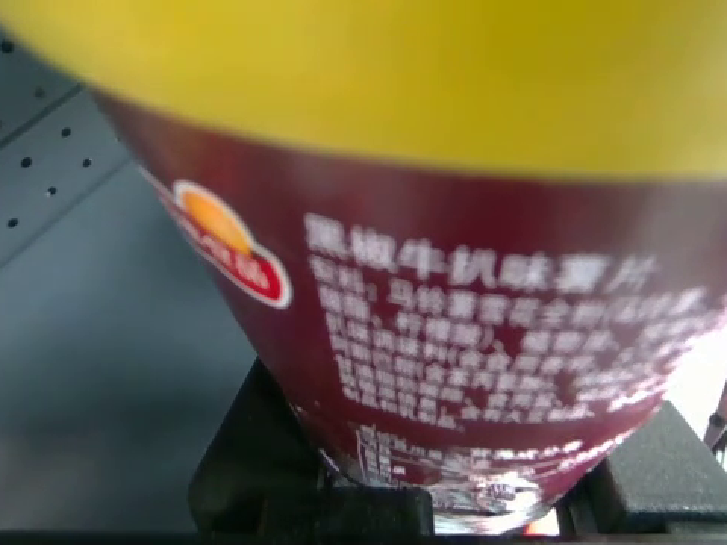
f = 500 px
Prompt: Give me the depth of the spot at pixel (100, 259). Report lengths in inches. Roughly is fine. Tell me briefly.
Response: From where the picture was taken, the spot at pixel (100, 259) is about 11 inches away.

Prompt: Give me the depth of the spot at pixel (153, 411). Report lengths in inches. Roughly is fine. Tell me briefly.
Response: From where the picture was taken, the spot at pixel (153, 411) is about 9 inches away.

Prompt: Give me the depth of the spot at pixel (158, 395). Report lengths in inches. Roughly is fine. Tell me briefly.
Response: From where the picture was taken, the spot at pixel (158, 395) is about 10 inches away.

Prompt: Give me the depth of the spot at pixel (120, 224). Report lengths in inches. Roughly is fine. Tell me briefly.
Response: From where the picture was taken, the spot at pixel (120, 224) is about 11 inches away.

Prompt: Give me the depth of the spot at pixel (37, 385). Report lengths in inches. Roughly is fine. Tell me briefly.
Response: From where the picture was taken, the spot at pixel (37, 385) is about 10 inches away.

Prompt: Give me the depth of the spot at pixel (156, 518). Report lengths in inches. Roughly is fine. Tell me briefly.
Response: From where the picture was taken, the spot at pixel (156, 518) is about 9 inches away.

